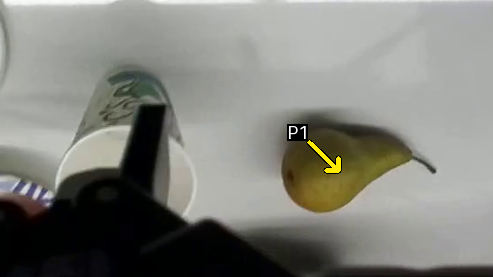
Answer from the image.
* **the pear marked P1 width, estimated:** 5.7 centimeters
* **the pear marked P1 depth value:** 48.8 centimeters
